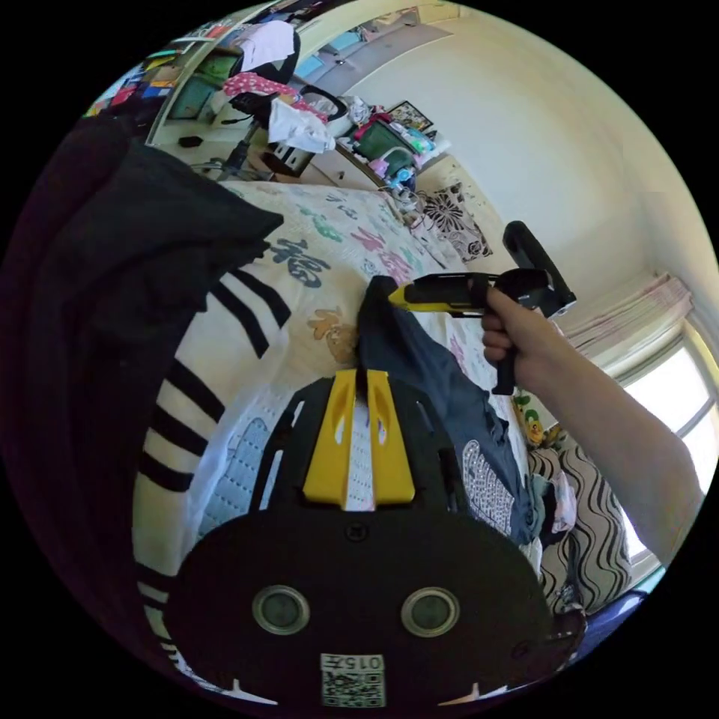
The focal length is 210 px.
[INFO] camera depth of pixel 528,492 (m): 0.724
[INFO] nearest pick (pixel 419,491, pixel 450,246): pixel 419,491
[INFO] range to pixel 462,228 (m): 1.309
